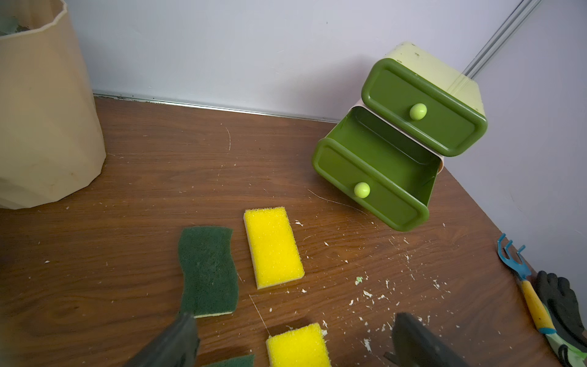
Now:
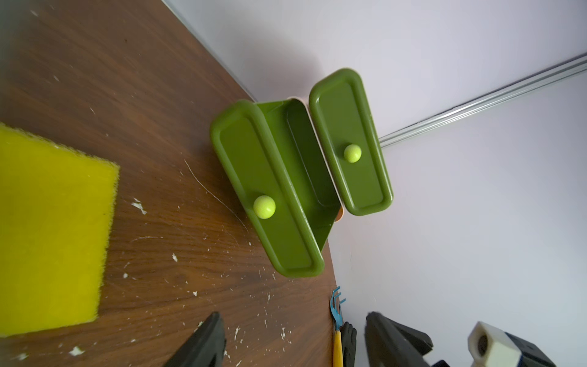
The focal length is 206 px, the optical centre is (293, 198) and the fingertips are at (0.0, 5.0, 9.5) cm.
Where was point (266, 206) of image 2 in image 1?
[362, 189]
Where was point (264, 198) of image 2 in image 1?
[359, 184]
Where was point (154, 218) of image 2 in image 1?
[307, 226]
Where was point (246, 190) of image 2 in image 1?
[347, 186]
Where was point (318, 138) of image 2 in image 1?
[385, 119]
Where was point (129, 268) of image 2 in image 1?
[307, 253]
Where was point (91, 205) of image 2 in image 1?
[283, 227]
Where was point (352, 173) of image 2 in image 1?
[431, 125]
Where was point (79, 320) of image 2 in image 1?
[299, 275]
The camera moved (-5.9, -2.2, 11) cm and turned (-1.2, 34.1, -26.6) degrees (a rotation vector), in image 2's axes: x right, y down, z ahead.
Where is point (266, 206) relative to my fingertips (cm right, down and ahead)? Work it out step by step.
Match in image 1: (362, 189)
Lens distortion: small
With the camera's turn undone = (362, 189) rotated by (1.2, -34.1, 26.6) degrees = (238, 188)
Disparity in x = 238 - 266 = -28 px
Pixels from centre = 238 - 293 = -55 px
Depth = (focal length * move right - pixels from centre * move ahead) / disparity = (206 * (-5.9) - (-55) * 11) / (-28) = (-1215.4 - (-605)) / (-28) = -610.4 / (-28) = 21.8 cm
Right of the camera = (x - centre x) * depth / focal length = (266 - 293) * 21.8 / 206 = -2.9 cm
Down from the camera = (y - centre y) * depth / focal length = (206 - 198) * 21.8 / 206 = 0.8 cm
Offset = (right, down, depth) - fingertips = (-2.9, 0.8, 21.8) - (0.0, 5.0, 9.5) = (-2.9, -4.2, 12.3) cm
Between the fingers? no
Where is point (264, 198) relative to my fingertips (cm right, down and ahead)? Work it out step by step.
Match in image 1: (359, 184)
Lens distortion: small
With the camera's turn undone = (359, 184) rotated by (1.2, -34.1, 26.6) degrees = (237, 182)
Disparity in x = 237 - 264 = -27 px
Pixels from centre = 237 - 293 = -56 px
Depth = (focal length * move right - pixels from centre * move ahead) / disparity = (206 * (-5.9) - (-56) * 11) / (-27) = (-1215.4 - (-616)) / (-27) = -599.4 / (-27) = 22.2 cm
Right of the camera = (x - centre x) * depth / focal length = (264 - 293) * 22.2 / 206 = -3.1 cm
Down from the camera = (y - centre y) * depth / focal length = (198 - 198) * 22.2 / 206 = 0.0 cm
Offset = (right, down, depth) - fingertips = (-3.1, 0.0, 22.2) - (0.0, 5.0, 9.5) = (-3.1, -5.0, 12.7) cm
Between the fingers? no
